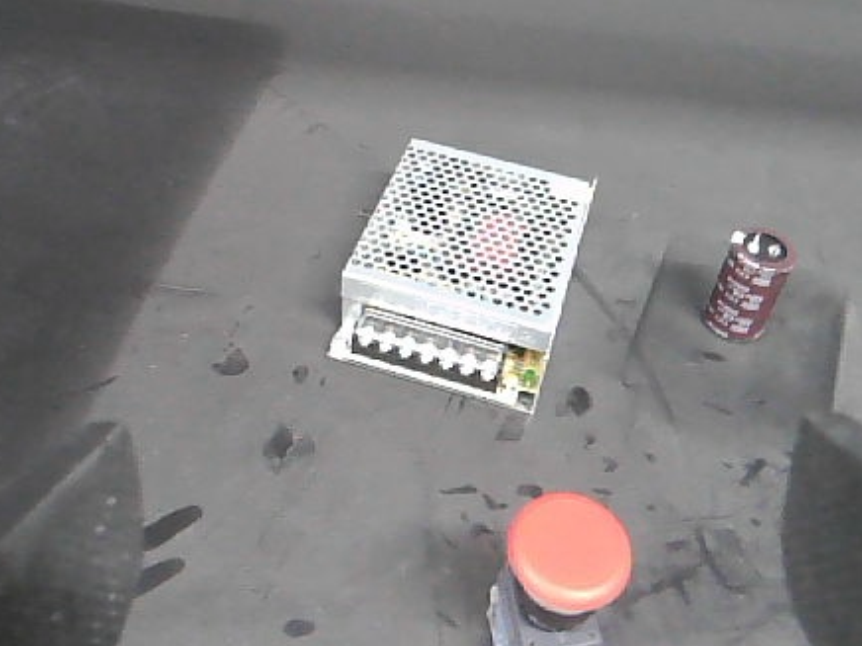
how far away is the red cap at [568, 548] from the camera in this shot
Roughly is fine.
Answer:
About 0.30 metres.
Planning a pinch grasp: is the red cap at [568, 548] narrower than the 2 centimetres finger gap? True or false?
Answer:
false
